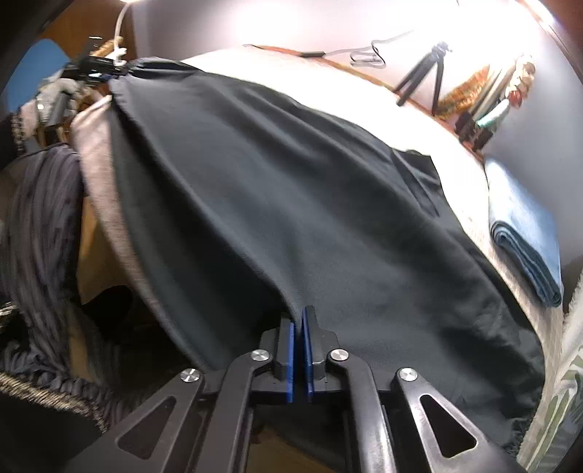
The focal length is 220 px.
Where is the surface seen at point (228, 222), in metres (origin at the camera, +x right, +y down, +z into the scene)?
(-0.039, -0.018, 0.131)

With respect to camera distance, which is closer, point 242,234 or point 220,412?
point 220,412

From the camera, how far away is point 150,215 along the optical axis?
0.405 feet

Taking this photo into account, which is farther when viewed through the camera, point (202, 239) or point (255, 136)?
point (255, 136)

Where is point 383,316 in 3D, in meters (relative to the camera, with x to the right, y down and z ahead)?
(0.061, 0.044, 0.138)

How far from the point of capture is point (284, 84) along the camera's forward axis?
0.316 metres

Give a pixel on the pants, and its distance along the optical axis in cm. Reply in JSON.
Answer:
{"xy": [292, 204], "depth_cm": 15.7}

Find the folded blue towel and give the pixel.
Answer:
[525,233]

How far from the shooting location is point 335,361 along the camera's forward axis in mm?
69

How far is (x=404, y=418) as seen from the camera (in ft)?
0.142

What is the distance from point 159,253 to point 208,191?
0.173 ft

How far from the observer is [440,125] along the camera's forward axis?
368mm

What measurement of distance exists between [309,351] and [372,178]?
0.484ft

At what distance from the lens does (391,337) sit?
131mm

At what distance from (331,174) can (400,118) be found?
0.290 metres

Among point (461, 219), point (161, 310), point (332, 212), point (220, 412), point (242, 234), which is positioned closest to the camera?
point (220, 412)

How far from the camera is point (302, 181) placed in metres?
0.171

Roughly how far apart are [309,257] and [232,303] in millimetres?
56

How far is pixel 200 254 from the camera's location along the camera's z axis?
0.119m
